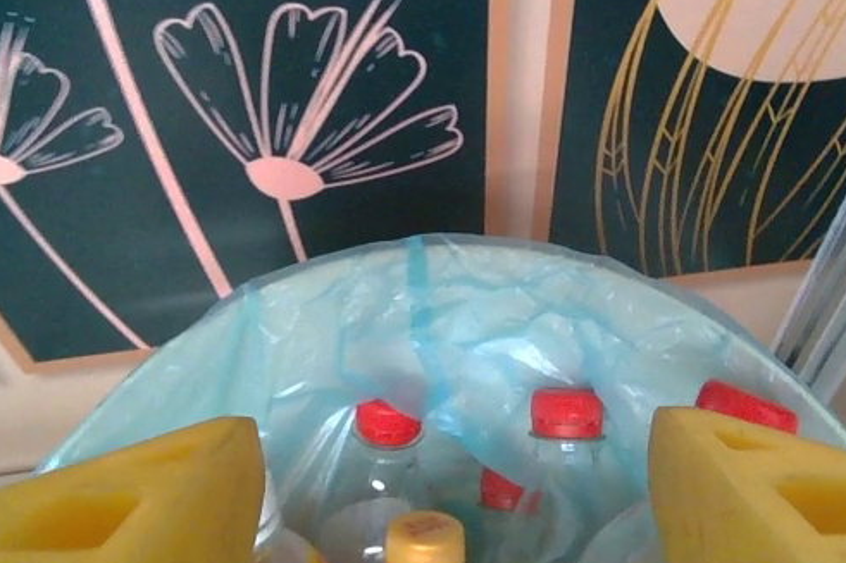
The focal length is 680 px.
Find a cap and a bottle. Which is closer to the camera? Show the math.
Cap: pixel (424, 550), depth ≈ 26.4 cm
Bottle: pixel (378, 486), depth ≈ 29.6 cm
Depths: 26.4 < 29.6
Closer to the camera: cap
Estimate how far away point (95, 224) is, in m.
0.386
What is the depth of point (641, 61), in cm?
36.5
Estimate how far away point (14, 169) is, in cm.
35.3
